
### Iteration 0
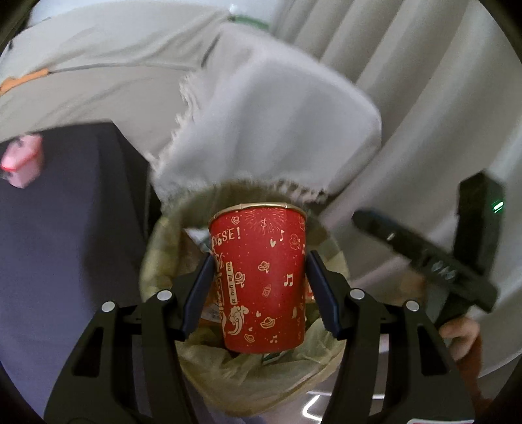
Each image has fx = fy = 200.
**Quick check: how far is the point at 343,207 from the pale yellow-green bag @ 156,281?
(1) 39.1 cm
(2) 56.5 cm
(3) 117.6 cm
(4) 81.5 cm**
(1) 39.1 cm

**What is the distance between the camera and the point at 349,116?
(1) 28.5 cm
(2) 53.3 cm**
(1) 28.5 cm

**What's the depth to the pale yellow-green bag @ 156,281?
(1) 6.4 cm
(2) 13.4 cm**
(2) 13.4 cm


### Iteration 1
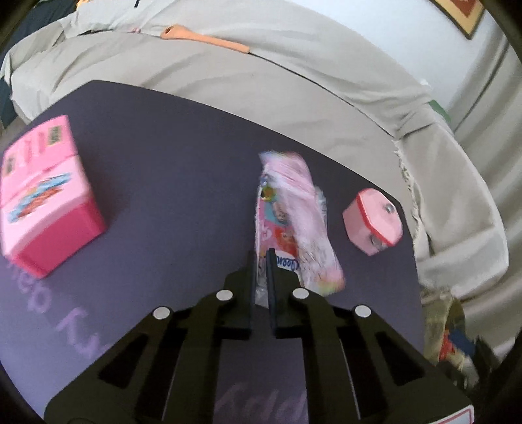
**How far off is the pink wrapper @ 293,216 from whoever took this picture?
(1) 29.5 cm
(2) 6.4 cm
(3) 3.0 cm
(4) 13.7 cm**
(4) 13.7 cm

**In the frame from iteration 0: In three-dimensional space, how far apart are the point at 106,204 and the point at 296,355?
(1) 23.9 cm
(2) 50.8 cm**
(1) 23.9 cm

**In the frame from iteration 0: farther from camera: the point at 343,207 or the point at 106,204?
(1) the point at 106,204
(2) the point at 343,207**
(2) the point at 343,207

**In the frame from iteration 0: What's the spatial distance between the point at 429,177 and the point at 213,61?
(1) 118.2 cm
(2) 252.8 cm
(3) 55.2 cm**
(3) 55.2 cm

